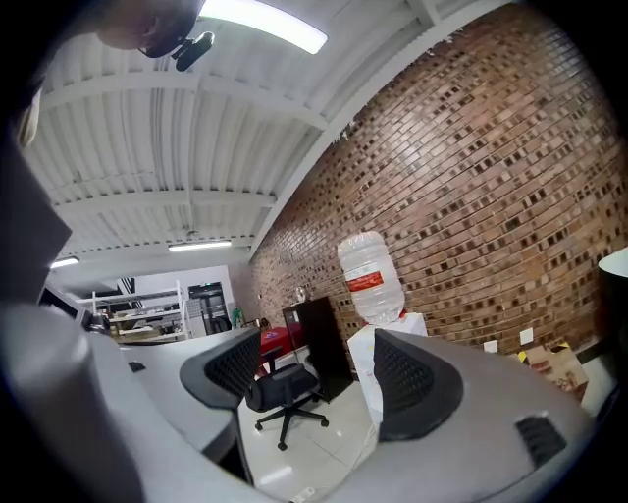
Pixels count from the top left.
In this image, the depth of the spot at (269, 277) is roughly 2.87 m.
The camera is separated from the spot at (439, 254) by 0.77 m.
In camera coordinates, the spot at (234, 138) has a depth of 1.31 m.
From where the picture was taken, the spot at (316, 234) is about 1.66 m away.
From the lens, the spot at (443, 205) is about 0.72 m away.
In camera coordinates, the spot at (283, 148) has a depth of 1.69 m.
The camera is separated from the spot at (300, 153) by 1.84 m.
